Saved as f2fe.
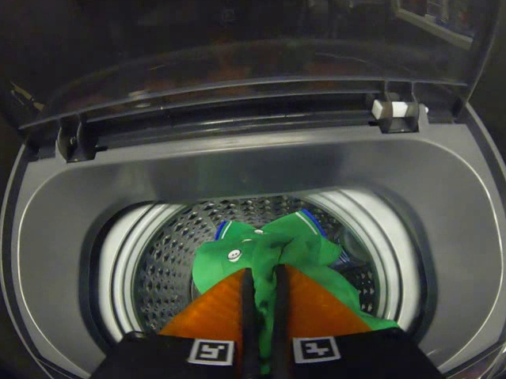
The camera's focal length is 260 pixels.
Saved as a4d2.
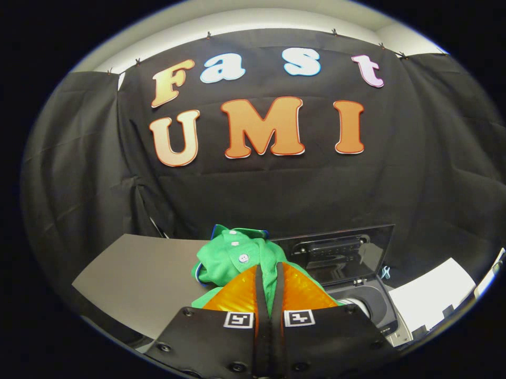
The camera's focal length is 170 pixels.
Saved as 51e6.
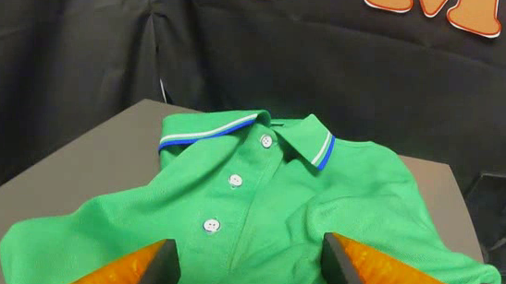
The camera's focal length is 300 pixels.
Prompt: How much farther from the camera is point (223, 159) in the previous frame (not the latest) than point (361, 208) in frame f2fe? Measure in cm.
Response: 67.5

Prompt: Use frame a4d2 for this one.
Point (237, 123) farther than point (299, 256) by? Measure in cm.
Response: 41.1

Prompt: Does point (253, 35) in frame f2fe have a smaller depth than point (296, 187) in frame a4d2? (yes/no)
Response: yes

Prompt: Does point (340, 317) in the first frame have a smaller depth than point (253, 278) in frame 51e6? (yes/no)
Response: yes

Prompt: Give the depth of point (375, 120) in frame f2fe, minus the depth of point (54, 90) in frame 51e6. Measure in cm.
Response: -53.5

